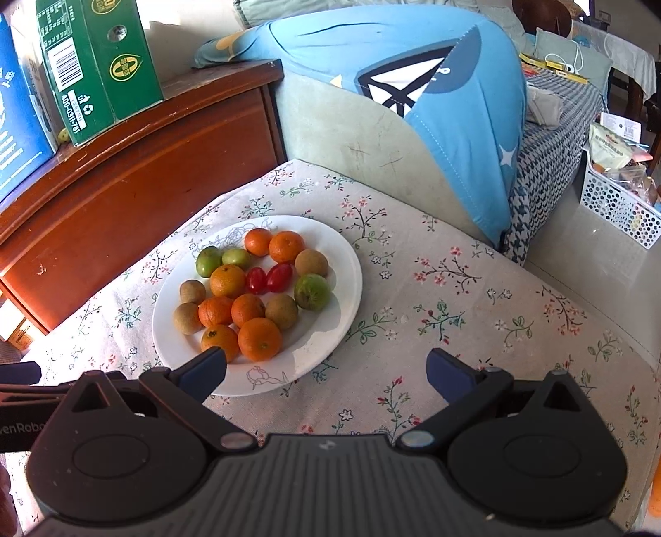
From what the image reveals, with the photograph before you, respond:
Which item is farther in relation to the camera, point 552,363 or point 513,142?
point 513,142

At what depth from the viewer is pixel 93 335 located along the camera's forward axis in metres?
0.276

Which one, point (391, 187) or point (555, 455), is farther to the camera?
point (391, 187)

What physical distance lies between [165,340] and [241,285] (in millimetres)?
88

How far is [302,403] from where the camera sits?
0.209 metres

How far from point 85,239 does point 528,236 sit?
0.553 metres

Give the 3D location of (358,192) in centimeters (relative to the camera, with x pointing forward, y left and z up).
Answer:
(34.4, -3.7, 9.8)

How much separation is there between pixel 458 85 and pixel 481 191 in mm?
98

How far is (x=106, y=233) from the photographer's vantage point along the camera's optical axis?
310 millimetres

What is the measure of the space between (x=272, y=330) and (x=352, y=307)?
0.214ft

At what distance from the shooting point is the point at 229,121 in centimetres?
35.1

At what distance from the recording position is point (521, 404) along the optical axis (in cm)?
7.4

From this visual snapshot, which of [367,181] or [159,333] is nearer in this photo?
[159,333]

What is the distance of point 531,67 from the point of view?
900 mm

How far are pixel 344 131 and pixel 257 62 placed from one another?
162 mm

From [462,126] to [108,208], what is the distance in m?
0.386

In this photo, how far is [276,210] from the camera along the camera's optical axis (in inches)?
14.25

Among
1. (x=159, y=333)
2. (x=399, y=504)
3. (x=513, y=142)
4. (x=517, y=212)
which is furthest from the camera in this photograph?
(x=517, y=212)

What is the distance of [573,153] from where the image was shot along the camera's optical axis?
0.547 meters

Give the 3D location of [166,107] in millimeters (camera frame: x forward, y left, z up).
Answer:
(271, 177, 189)

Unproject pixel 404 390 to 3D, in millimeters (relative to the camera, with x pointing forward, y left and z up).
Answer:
(203, -56, -80)

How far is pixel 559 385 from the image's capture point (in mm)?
67

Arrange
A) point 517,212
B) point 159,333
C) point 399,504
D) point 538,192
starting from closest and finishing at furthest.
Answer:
point 399,504, point 159,333, point 517,212, point 538,192
